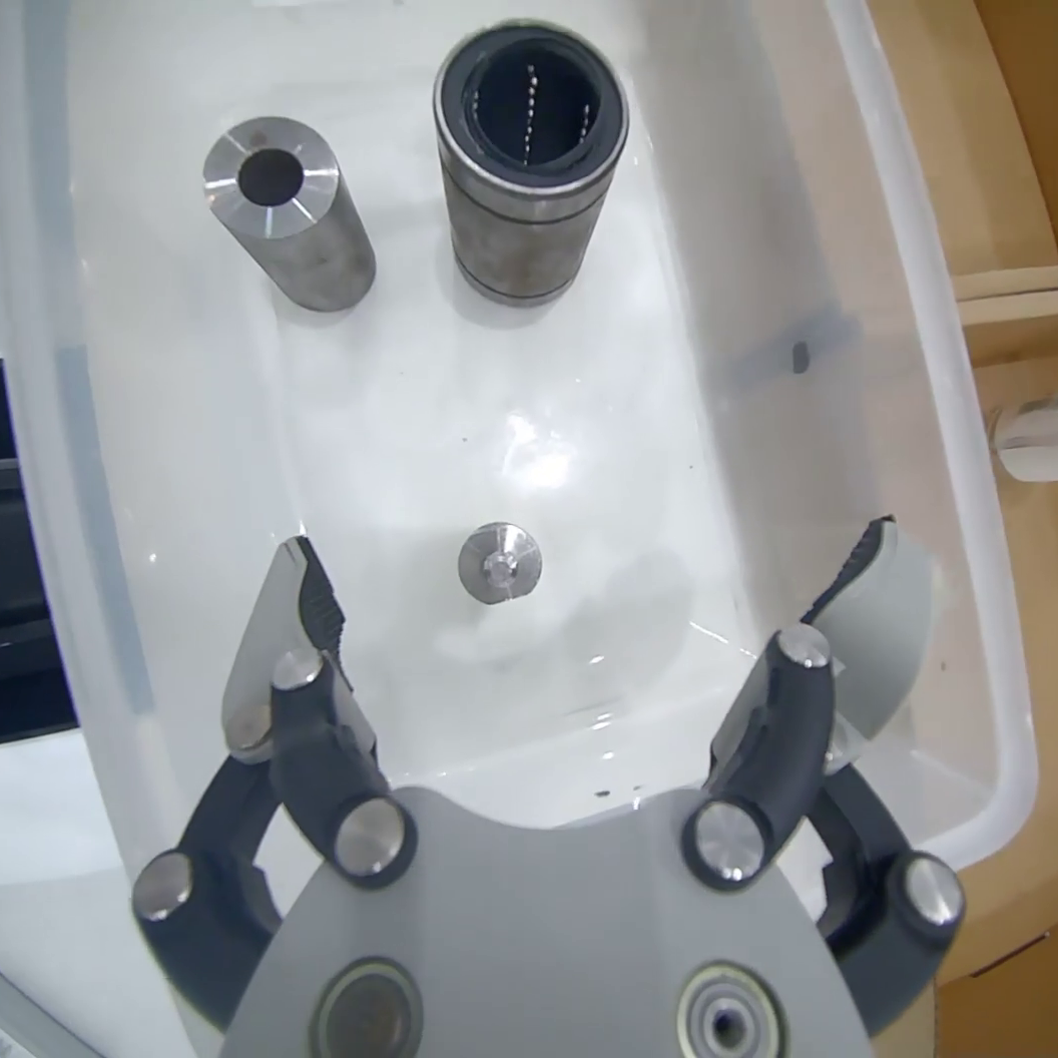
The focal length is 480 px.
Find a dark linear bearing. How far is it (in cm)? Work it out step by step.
Position in the image: (528, 191)
Edges: (442, 173), (623, 147)
Apparent size = sqrt((623 - 442)^2 + (173 - 147)^2) = 183 px
Physical size ≈ 4.9 cm
Depth = focal length * physical size / apparent size = 480 * 4.9 / 183 = 12.9 cm
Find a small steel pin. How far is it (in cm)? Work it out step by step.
Position in the image: (502, 562)
Edges: (459, 573), (539, 551)
Apparent size = sqrt((539 - 459)^2 + (573 - 551)^2) = 83 px
Physical size ≈ 2.5 cm
Depth = focal length * physical size / apparent size = 480 * 2.5 / 83 = 14.5 cm
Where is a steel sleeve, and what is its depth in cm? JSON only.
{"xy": [290, 225], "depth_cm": 13.2}
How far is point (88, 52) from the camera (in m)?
0.165
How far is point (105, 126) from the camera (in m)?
0.168
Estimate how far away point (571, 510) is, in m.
0.193
